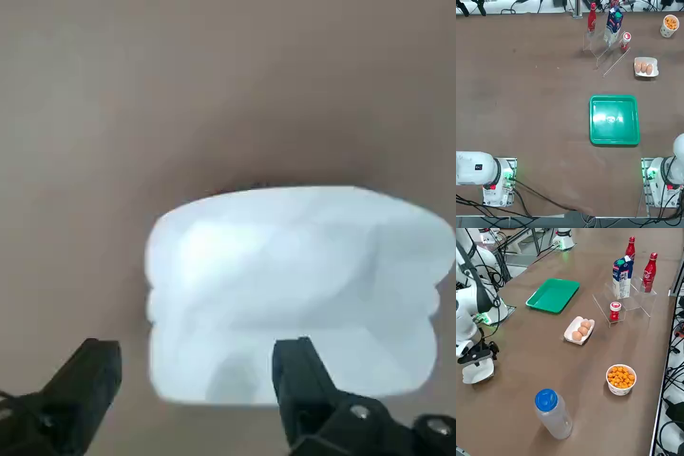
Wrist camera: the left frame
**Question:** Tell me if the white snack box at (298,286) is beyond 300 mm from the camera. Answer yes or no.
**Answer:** no

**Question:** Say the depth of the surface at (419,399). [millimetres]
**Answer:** 247 mm

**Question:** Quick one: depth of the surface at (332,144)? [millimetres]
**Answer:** 194 mm

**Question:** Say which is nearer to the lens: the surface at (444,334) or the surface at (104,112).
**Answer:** the surface at (104,112)

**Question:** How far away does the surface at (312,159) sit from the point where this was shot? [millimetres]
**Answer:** 195 mm

